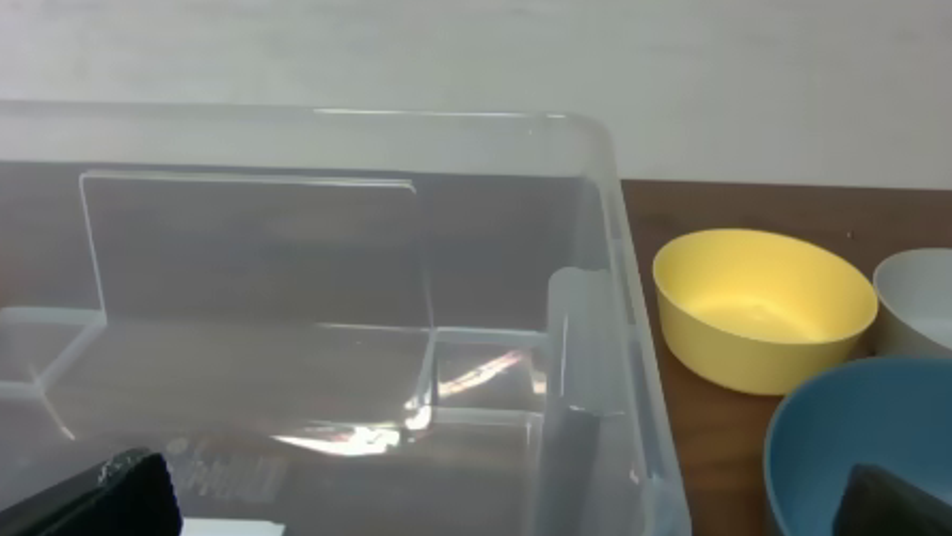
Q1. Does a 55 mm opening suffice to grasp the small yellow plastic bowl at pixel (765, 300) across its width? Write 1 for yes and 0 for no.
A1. 0

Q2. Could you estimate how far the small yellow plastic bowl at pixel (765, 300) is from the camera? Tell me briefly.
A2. I'd estimate 443 mm.

